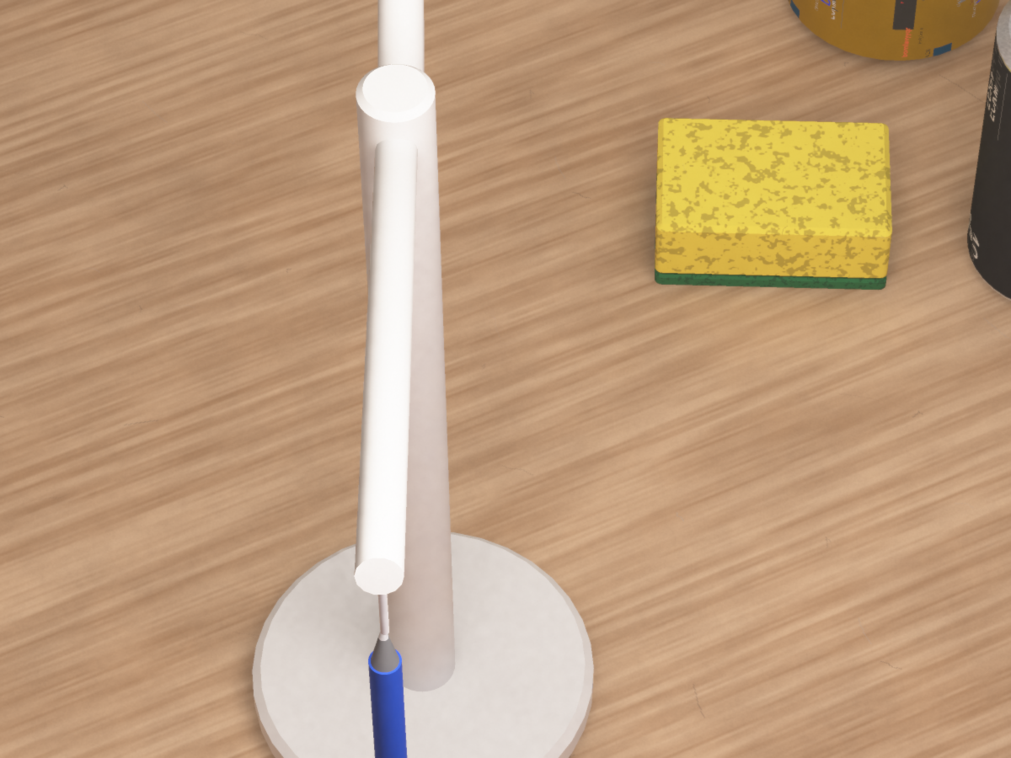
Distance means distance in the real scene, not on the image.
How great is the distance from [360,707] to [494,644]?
0.053 m

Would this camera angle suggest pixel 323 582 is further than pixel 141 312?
No

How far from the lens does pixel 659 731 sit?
125.4cm

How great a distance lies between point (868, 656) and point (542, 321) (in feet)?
0.620

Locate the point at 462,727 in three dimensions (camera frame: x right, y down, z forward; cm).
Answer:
(-1.5, 11.9, 123.9)

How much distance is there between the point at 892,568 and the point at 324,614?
0.203m

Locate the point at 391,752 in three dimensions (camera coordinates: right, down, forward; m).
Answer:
(-0.030, 0.098, 0.956)

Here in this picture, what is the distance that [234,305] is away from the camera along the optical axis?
137.3 cm

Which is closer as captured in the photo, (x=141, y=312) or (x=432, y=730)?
(x=432, y=730)

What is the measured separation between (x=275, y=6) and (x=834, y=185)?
0.254 meters

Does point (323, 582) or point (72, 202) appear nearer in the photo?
point (323, 582)

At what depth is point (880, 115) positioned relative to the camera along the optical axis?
142.9 centimetres

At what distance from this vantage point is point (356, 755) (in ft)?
4.045

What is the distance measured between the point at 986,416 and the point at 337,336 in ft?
0.797

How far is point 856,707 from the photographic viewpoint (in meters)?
1.260

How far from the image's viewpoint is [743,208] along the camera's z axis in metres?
1.356

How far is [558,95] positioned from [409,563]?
1.008 ft

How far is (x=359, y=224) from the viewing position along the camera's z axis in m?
1.397

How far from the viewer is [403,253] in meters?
0.983

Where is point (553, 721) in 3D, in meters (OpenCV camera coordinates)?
(0.016, 0.117, 1.241)

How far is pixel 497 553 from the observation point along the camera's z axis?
128.4cm
